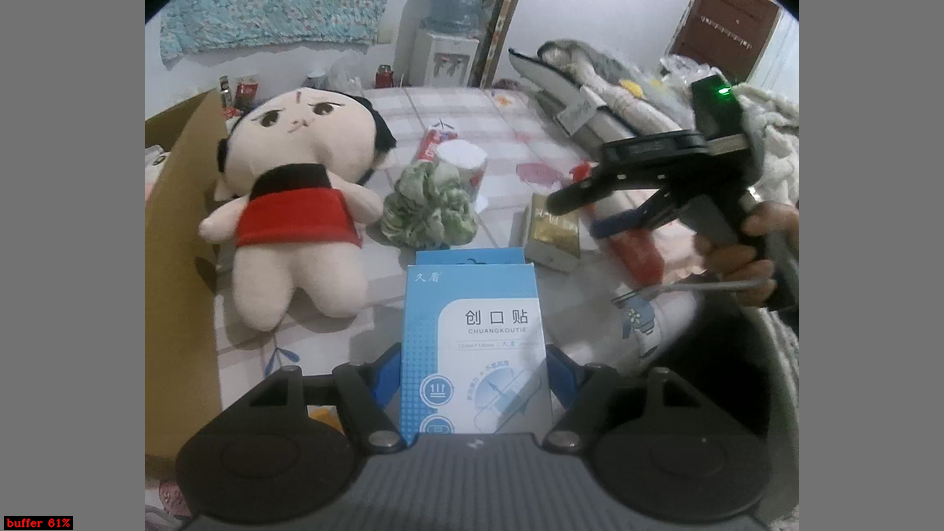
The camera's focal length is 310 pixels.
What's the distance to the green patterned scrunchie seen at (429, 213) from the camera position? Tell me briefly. 236 mm.
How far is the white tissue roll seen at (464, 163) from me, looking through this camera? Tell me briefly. 241 mm.
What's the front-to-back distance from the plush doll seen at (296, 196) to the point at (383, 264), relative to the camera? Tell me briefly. My estimate is 65 mm.
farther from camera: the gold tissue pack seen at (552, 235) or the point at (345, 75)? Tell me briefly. The more distant is the point at (345, 75).
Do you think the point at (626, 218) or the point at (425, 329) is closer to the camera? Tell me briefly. The point at (425, 329) is nearer.
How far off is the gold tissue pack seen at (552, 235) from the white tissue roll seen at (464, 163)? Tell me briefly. About 96 mm, straight-line.
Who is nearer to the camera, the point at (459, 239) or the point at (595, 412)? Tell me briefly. the point at (595, 412)
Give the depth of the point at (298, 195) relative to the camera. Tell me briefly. Depth: 171 mm.
